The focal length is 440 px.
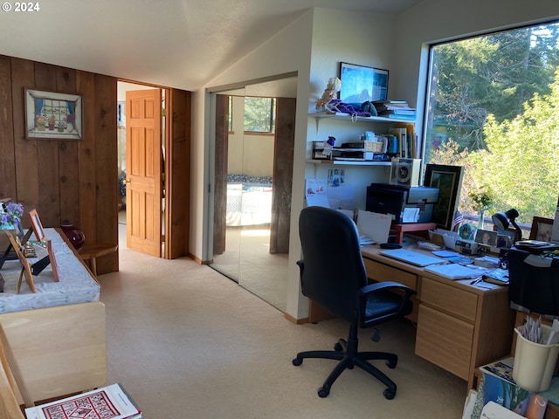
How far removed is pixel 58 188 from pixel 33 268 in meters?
2.32

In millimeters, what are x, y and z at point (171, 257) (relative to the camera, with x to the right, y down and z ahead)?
(-1250, 552, 5070)

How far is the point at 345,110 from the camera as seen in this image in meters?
3.16

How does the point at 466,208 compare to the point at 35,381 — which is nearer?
the point at 35,381

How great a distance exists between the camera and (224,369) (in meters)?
2.74

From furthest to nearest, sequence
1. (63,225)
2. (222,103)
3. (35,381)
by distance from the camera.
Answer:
1. (222,103)
2. (63,225)
3. (35,381)

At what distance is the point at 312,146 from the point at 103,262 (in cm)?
253

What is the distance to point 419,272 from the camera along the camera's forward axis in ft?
8.37

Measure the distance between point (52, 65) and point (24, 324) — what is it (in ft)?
9.47

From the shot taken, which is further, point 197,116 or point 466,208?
point 197,116

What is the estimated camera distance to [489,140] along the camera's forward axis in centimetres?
308

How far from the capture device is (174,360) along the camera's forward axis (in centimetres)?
283

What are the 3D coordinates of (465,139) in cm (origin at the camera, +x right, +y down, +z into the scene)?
(138, -52, 325)

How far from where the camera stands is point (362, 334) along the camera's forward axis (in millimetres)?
3336

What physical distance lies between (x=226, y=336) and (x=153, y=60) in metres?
2.51

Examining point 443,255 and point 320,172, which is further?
point 320,172

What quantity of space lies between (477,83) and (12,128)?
145 inches

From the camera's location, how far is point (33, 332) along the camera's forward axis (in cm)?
166

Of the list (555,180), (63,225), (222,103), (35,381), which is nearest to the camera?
(35,381)

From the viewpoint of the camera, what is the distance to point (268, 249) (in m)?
4.11

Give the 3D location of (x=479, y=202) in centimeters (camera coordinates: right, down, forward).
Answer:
(135, -5, 295)

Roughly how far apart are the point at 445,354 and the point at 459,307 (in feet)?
0.98

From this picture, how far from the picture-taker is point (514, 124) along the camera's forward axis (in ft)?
9.61
